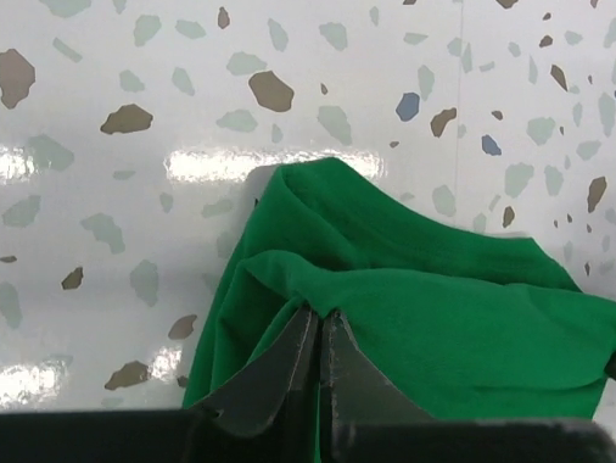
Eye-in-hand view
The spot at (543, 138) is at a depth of 27.0 centimeters.
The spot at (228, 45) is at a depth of 20.7 centimeters.
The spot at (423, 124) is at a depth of 24.2 centimeters.
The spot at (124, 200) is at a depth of 20.0 centimeters.
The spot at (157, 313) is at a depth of 21.0 centimeters.
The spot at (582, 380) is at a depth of 23.8 centimeters.
